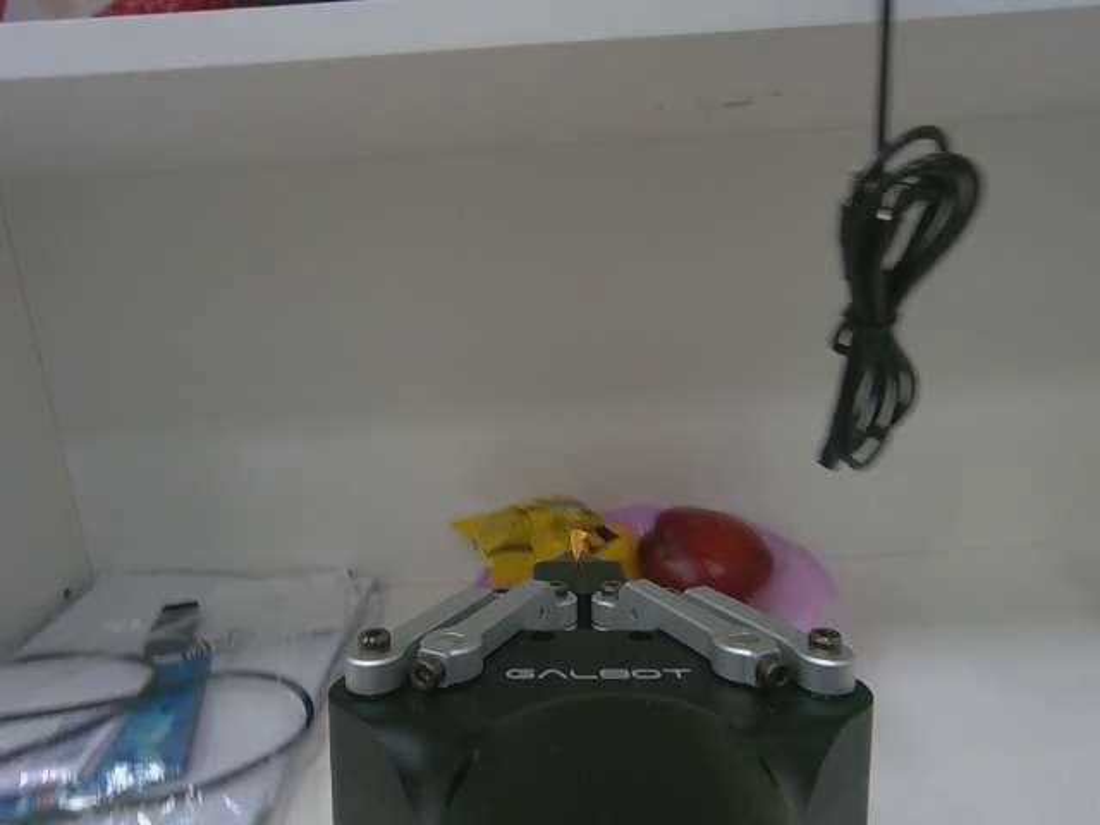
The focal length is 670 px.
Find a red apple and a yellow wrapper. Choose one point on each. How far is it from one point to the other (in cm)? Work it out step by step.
Red apple: pixel (705, 549), depth: about 42.0 cm
Yellow wrapper: pixel (531, 531), depth: about 43.2 cm
Offset in the image plane: about 10.9 cm
Depth offset = 43.2 - 42.0 = 1.2 cm
Straight-line distance = sqrt(offset in the image plane^2 + depth offset^2) = sqrt(10.9^2 + 1.2^2) = 11.0 cm
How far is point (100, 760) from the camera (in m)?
0.324
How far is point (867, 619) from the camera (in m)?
0.453
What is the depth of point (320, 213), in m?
0.472
